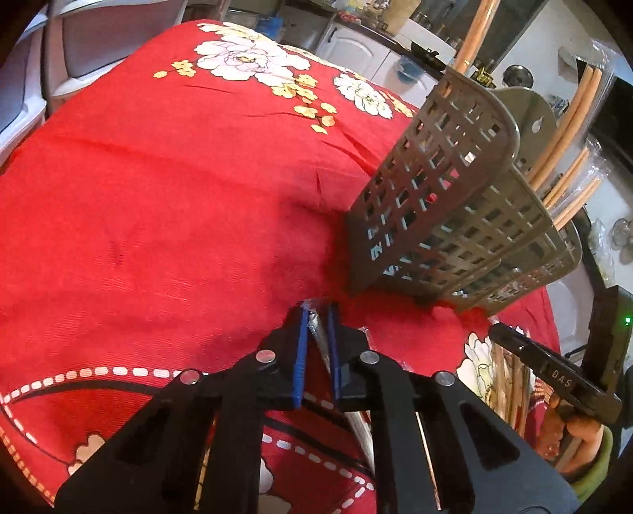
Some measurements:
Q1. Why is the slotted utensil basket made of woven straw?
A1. It isn't woven straw; the basket looks like moulded plastic.

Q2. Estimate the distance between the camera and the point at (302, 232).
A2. 13.9 centimeters

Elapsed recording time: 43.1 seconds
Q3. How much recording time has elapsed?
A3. The elapsed recording time is 43.1 seconds.

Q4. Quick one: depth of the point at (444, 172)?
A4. 8.9 centimeters

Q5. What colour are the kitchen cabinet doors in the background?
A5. White

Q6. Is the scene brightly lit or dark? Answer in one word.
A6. Bright

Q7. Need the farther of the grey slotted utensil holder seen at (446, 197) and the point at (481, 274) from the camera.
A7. The point at (481, 274)

